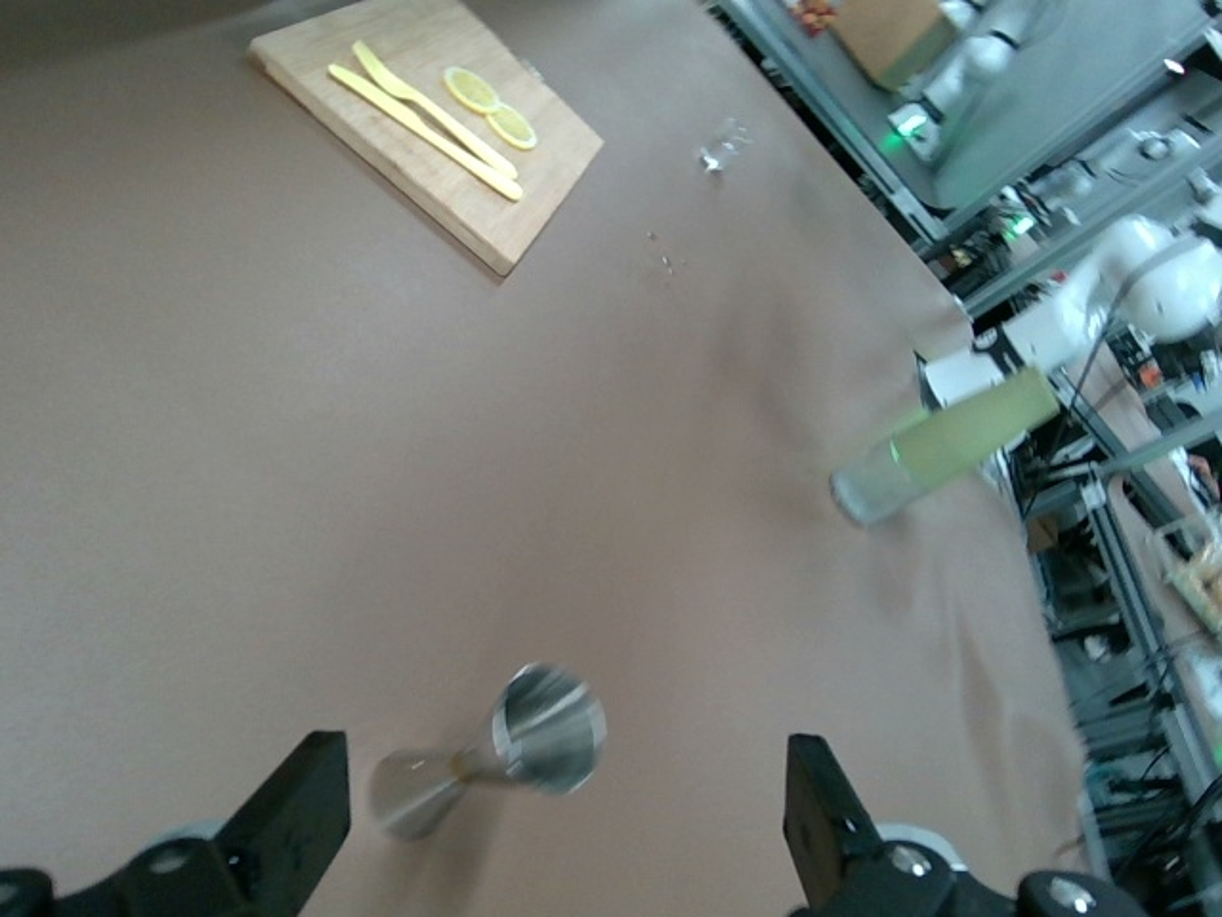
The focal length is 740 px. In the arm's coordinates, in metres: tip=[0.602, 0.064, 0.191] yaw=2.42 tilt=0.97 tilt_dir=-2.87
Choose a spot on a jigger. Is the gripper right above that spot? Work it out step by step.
Jigger: at (501, 742)
Spot straight below the gripper: (270, 885)
Error right in the image ≈ 0.047 m
Error up in the image ≈ 0.042 m
Image right, in the arm's axes = (cos(yaw), sin(yaw)) = (cos(2.42), sin(2.42)) = (-0.751, 0.661)
Image up, in the arm's axes = (-sin(yaw), cos(yaw)) = (-0.661, -0.751)
Move = error right * image right + error up * image up = 0.047 * (-0.751, 0.661) + 0.042 * (-0.661, -0.751) = (-0.063, 0.000) m
Target = tip + move = (0.602, 0.064) + (-0.063, 0.000) = (0.539, 0.064) m
Length of the move = sqrt((-0.063)^2 + 0.000^2) = 0.063 m
Lined up (within 0.02 m)? 0.063 >= 0.02, so no
